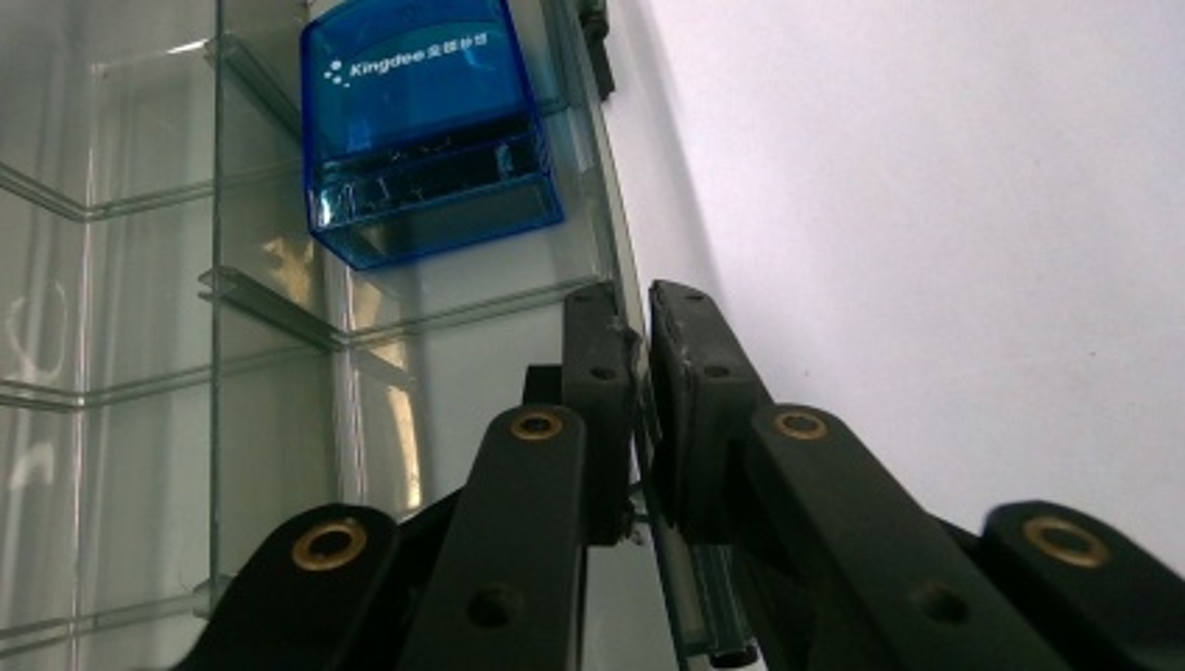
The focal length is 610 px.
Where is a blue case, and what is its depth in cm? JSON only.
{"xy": [429, 180], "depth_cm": 12.2}
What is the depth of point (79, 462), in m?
0.137
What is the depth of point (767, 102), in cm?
14.0
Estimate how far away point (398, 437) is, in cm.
12.9
